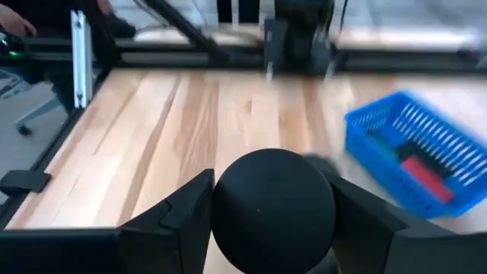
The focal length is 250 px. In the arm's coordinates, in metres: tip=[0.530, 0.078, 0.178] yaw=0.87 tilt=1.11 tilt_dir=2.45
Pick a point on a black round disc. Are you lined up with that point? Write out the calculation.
Black round disc: at (272, 199)
Where the gripper would land if lowered straight down: (268, 180)
Gap right in the image ≈ -0.001 m
Gap up in the image ≈ -0.016 m
Image right, in the arm's axes = (cos(yaw), sin(yaw)) = (cos(0.87), sin(0.87)) = (0.645, 0.764)
Image up, in the arm's axes = (-sin(yaw), cos(yaw)) = (-0.764, 0.645)
Move = gap right * image right + gap up * image up = -0.001 * (0.645, 0.764) + (-0.016) * (-0.764, 0.645) = (0.012, -0.011) m
New position = tip + move = (0.530, 0.078) + (0.012, -0.011) = (0.542, 0.067) m
Length of the move = sqrt(0.012^2 + (-0.011)^2) = 0.016 m
Lined up (within 0.02 m)? 0.016 < 0.02, so yes
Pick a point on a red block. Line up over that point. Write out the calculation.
Red block: at (422, 174)
Where the gripper would land if lowered straight down: (268, 180)
Gap right in the image ≈ 0.207 m
Gap up in the image ≈ 0.113 m
Image right, in the arm's axes = (cos(yaw), sin(yaw)) = (cos(0.87), sin(0.87)) = (0.645, 0.764)
Image up, in the arm's axes = (-sin(yaw), cos(yaw)) = (-0.764, 0.645)
Move = gap right * image right + gap up * image up = 0.207 * (0.645, 0.764) + 0.113 * (-0.764, 0.645) = (0.047, 0.231) m
New position = tip + move = (0.530, 0.078) + (0.047, 0.231) = (0.577, 0.309) m
Length of the move = sqrt(0.047^2 + 0.231^2) = 0.236 m
Lined up to begin with (within 0.02 m)? 0.236 >= 0.02, so no
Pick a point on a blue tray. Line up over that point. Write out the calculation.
Blue tray: at (402, 141)
Where the gripper would land if lowered straight down: (268, 180)
Gap right in the image ≈ 0.215 m
Gap up in the image ≈ 0.179 m
Image right, in the arm's axes = (cos(yaw), sin(yaw)) = (cos(0.87), sin(0.87)) = (0.645, 0.764)
Image up, in the arm's axes = (-sin(yaw), cos(yaw)) = (-0.764, 0.645)
Move = gap right * image right + gap up * image up = 0.215 * (0.645, 0.764) + 0.179 * (-0.764, 0.645) = (0.002, 0.280) m
New position = tip + move = (0.530, 0.078) + (0.002, 0.280) = (0.532, 0.358) m
Length of the move = sqrt(0.002^2 + 0.280^2) = 0.280 m
Lined up to begin with (within 0.02 m)? 0.280 >= 0.02, so no
